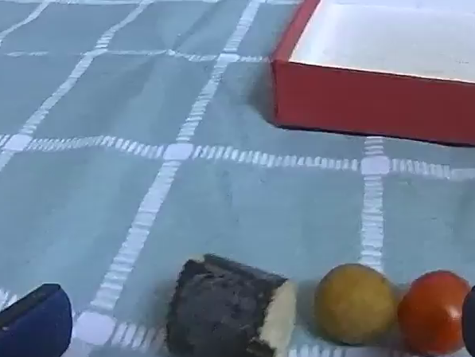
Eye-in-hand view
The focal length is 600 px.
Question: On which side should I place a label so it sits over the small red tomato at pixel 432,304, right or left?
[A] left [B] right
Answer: [B]

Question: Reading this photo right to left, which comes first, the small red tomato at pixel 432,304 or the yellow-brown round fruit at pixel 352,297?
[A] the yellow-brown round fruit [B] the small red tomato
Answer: [B]

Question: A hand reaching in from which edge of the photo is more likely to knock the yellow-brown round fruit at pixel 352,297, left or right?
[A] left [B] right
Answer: [B]

